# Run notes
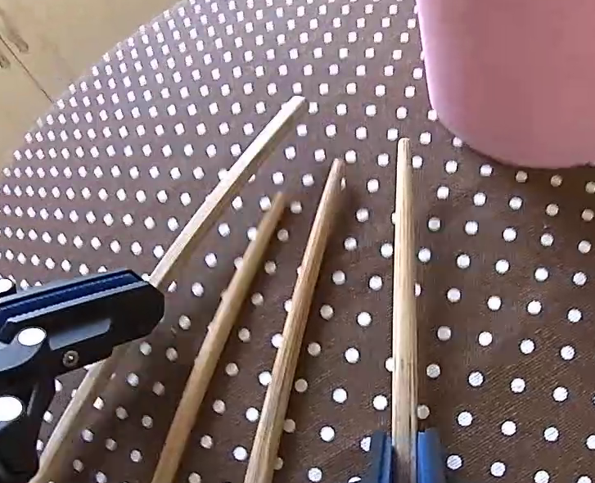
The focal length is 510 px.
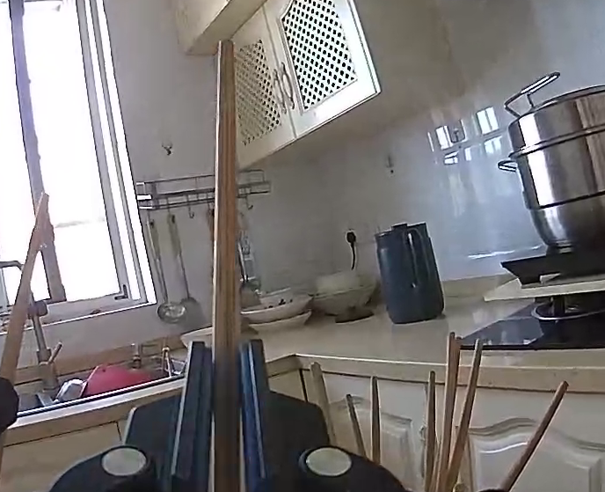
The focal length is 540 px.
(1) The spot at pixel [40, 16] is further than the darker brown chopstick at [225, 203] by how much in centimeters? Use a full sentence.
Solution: Seen from the camera, the spot at pixel [40, 16] lies further off than the darker brown chopstick at [225, 203] by about 149.8cm.
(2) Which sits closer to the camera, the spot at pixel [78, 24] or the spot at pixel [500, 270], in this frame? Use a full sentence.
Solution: Of the spot at pixel [78, 24] and the spot at pixel [500, 270], the lower depth value goes to the spot at pixel [500, 270].
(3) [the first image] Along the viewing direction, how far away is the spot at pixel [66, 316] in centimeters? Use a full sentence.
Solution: Looking through the camera, the spot at pixel [66, 316] is about 12.6cm away.
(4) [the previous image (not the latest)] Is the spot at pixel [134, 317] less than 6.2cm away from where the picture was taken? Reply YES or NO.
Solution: NO
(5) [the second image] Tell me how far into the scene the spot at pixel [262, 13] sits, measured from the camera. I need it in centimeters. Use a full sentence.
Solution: The distance from the camera to the spot at pixel [262, 13] is 156.1cm.
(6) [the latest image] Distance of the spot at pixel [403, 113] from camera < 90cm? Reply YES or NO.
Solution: NO
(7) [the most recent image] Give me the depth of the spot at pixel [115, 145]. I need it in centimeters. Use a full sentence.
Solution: Seen from the camera, the spot at pixel [115, 145] lies at a depth of 166.8cm.
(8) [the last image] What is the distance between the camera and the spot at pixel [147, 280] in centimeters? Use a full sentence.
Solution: The spot at pixel [147, 280] sits 163.8cm from the camera.
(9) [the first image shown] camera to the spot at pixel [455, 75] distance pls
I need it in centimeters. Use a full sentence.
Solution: The spot at pixel [455, 75] appears at a camera distance of 14.7cm.
